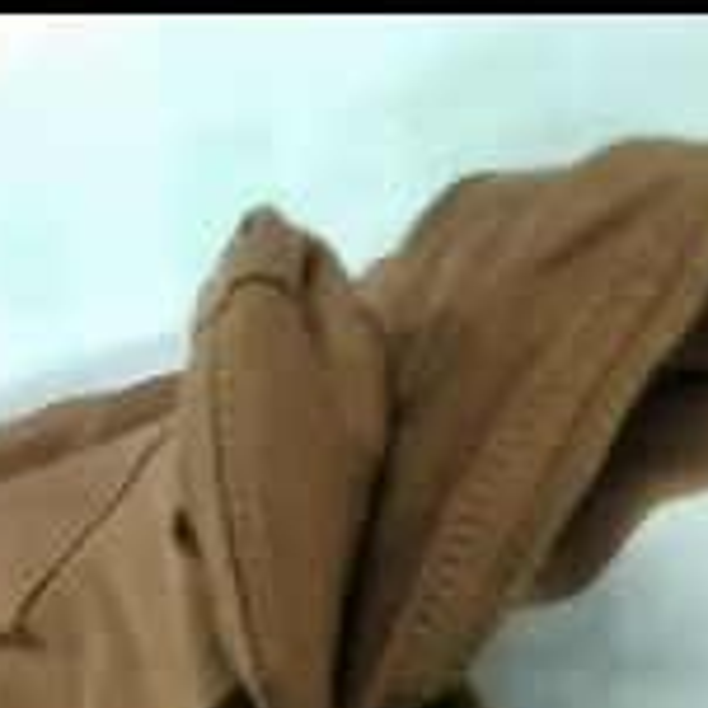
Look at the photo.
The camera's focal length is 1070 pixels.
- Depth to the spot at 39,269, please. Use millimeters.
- Depth: 318 millimeters.
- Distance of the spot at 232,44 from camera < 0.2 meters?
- no
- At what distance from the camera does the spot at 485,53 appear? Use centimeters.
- Somewhere near 23.8 centimeters.
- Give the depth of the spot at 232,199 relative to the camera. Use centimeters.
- 27.9 centimeters.
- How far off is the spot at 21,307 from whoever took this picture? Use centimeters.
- Depth: 32.3 centimeters.
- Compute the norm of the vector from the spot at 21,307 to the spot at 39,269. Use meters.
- roughly 0.014 meters
